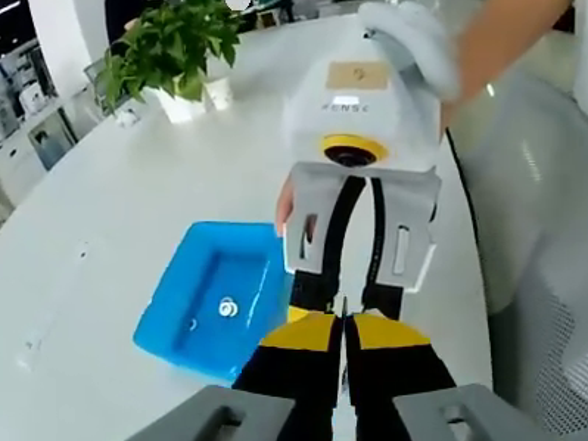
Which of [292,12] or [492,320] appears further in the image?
[292,12]

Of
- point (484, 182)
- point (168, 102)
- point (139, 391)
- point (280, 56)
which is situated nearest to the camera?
point (139, 391)

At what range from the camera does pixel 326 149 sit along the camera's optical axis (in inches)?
5.00

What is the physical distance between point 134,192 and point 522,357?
64.7 centimetres

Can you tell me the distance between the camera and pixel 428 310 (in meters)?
0.270

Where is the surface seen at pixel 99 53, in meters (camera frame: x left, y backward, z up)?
(1.949, -2.248, 1.460)

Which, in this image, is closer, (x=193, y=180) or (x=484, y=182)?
(x=484, y=182)

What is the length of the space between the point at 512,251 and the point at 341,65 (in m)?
0.283

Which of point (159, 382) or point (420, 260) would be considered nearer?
point (420, 260)

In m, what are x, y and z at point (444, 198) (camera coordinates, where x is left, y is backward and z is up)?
(-0.189, -0.362, 0.025)

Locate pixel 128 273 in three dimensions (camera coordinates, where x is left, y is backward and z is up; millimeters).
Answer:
(240, -404, -83)

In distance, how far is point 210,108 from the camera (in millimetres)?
758

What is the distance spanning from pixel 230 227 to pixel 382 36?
0.274 meters

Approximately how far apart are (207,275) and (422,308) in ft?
0.808

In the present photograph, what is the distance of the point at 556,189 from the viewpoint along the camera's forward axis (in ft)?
0.755

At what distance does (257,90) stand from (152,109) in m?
0.401

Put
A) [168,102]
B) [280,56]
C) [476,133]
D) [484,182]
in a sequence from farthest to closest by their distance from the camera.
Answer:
[280,56], [168,102], [476,133], [484,182]

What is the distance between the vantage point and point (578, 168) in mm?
201

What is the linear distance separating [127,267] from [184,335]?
16.9 centimetres

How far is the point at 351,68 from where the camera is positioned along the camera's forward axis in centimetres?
11.3

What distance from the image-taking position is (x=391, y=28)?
109 millimetres

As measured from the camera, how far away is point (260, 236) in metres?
0.344

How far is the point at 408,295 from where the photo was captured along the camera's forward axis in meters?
0.287
